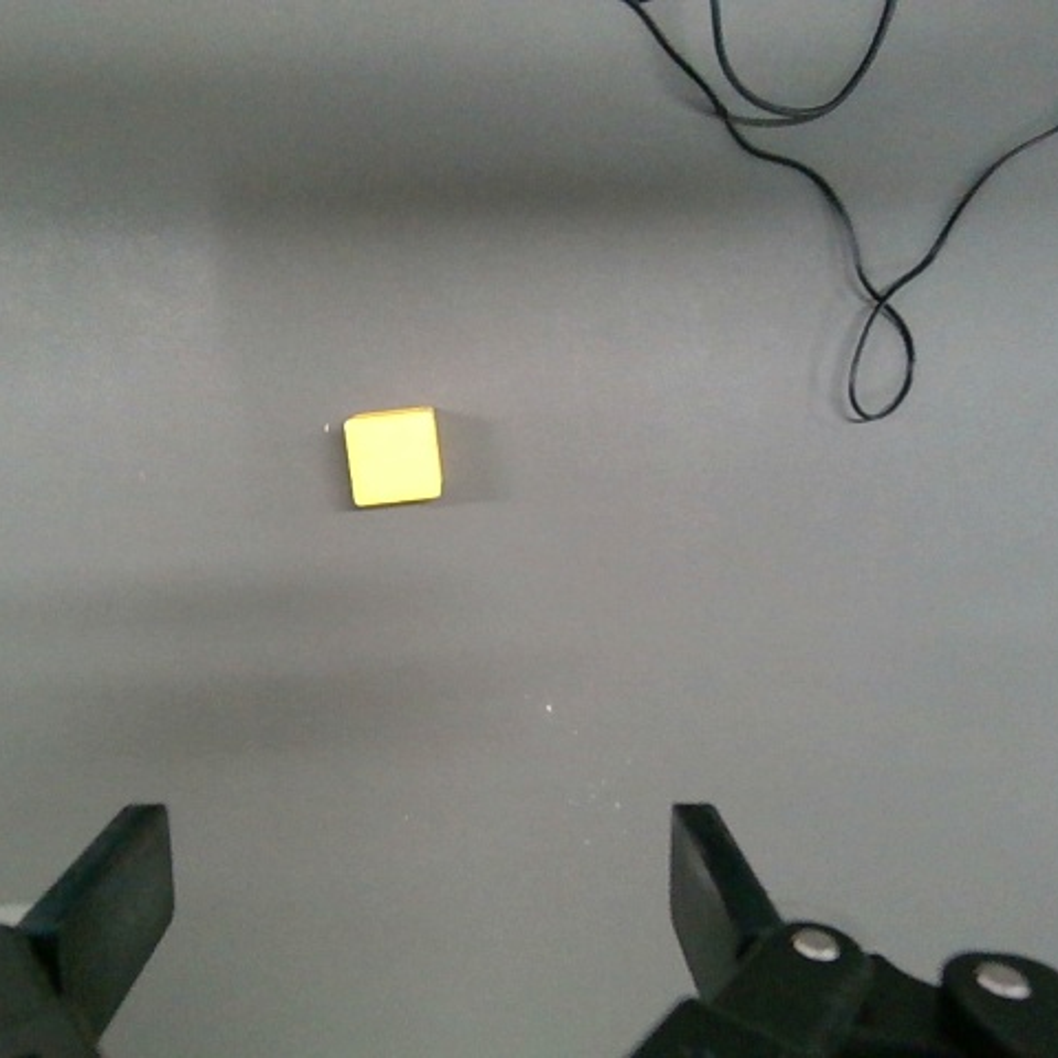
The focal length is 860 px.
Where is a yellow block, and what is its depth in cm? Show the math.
Location: (393, 446)
Edge pixels: (388, 410), (399, 502)
Size in pixels = sqrt((399 - 388)^2 + (502 - 410)^2) = 93 px
Physical size: about 5.3 cm
Depth = focal length * physical size / size in pixels = 860 * 5.3 / 93 = 49.0 cm
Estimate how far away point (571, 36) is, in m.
0.495
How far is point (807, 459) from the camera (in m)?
0.541
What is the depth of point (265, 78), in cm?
49.8
